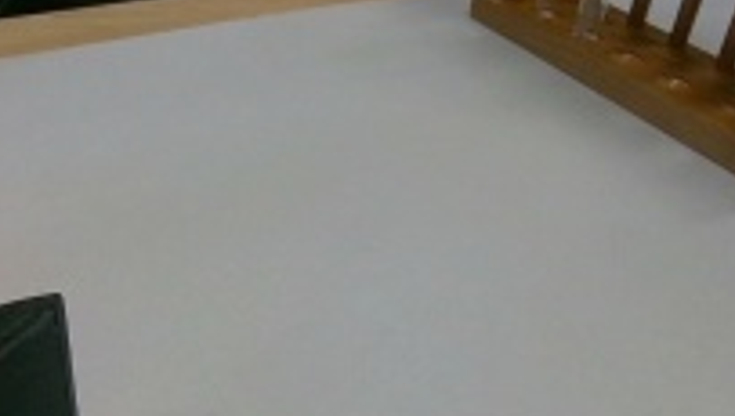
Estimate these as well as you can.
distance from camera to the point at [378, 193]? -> 30.9 cm.
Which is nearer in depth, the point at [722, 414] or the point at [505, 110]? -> The point at [722, 414].
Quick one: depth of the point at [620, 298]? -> 26.6 cm.
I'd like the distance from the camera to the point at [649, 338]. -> 24.9 cm.
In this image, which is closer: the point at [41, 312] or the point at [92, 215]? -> The point at [41, 312].
